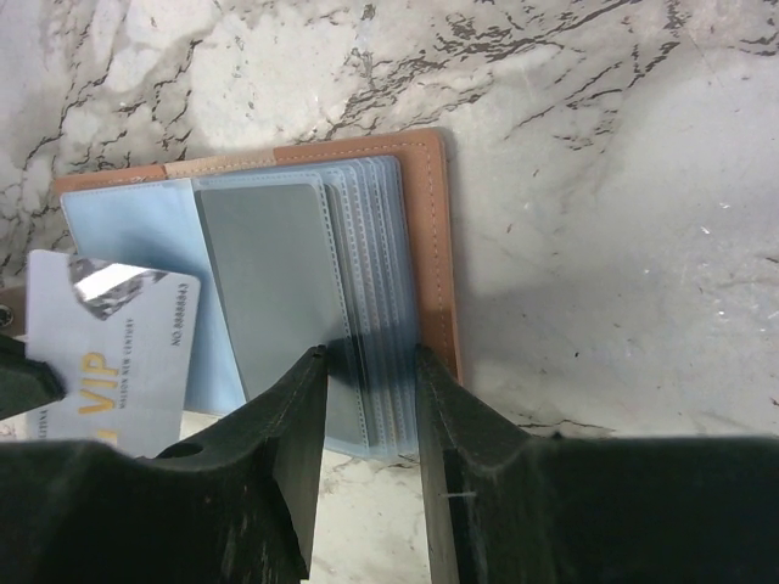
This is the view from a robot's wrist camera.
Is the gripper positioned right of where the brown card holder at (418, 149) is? no
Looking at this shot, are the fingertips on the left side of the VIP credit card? no
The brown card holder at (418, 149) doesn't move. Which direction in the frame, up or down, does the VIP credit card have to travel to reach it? up
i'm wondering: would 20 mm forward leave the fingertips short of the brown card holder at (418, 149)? yes
